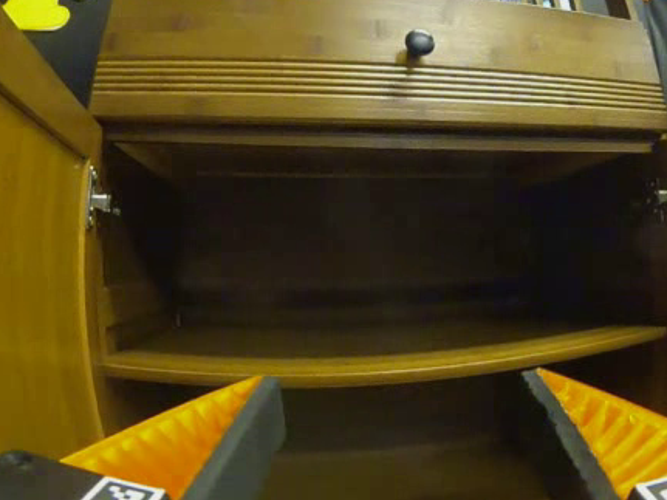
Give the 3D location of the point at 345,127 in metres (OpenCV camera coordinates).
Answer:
(0.010, -0.118, 0.409)

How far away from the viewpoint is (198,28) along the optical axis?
0.389 m

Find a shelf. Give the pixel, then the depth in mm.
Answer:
(379, 352), 487 mm

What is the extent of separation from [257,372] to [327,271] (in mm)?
358

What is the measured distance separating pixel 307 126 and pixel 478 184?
425 mm

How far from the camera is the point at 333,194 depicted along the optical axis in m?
0.746

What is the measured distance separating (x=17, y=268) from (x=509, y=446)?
0.817 meters

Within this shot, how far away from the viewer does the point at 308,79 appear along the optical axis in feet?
1.296

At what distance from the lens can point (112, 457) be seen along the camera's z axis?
0.106 metres

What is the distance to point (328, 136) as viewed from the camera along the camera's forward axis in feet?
1.343

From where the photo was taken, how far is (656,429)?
0.099 metres

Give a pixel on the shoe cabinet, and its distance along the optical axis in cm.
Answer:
(379, 95), 40.0 cm

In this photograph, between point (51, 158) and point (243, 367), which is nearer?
point (51, 158)

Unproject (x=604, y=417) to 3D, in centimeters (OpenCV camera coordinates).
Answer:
(7.0, 5.6, 11.4)

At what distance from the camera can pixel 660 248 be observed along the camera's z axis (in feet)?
1.455

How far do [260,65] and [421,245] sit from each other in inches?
17.42

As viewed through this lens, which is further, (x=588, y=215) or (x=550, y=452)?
(x=588, y=215)

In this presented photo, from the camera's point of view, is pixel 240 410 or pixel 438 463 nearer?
pixel 240 410

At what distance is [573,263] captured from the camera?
637 mm
